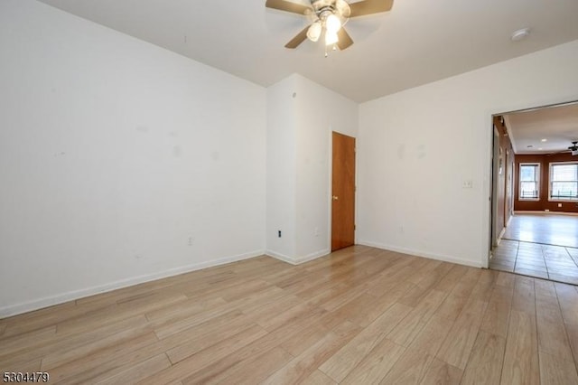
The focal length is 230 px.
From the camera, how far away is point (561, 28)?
7.79ft

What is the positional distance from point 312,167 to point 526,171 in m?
12.4

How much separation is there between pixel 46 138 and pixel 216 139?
1705 millimetres

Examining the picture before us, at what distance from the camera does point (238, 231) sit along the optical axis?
3.55 m

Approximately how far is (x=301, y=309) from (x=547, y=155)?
46.2 feet

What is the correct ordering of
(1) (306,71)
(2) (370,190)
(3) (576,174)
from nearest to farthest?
(1) (306,71), (2) (370,190), (3) (576,174)

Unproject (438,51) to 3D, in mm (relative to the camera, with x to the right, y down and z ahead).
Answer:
(1852, -1740, 2795)

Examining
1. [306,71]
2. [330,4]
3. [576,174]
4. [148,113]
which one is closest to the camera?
[330,4]

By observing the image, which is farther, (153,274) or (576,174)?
(576,174)

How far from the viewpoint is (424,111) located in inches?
147

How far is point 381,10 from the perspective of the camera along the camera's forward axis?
1.82 m

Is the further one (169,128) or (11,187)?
(169,128)

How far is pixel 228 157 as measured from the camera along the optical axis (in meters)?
3.42

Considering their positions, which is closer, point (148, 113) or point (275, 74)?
point (148, 113)

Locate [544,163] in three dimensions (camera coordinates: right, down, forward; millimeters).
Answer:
(11363, -1307, 10047)

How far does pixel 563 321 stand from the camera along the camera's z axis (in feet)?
6.31

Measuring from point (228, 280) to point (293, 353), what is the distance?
144 centimetres

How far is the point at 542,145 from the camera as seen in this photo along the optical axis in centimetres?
818

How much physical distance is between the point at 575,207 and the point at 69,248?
16.2 meters

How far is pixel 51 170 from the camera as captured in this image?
2.18m

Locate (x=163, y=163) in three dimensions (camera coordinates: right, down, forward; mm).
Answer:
(-1571, -366, 2812)

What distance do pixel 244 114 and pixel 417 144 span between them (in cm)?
294

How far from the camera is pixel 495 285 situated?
2648 millimetres
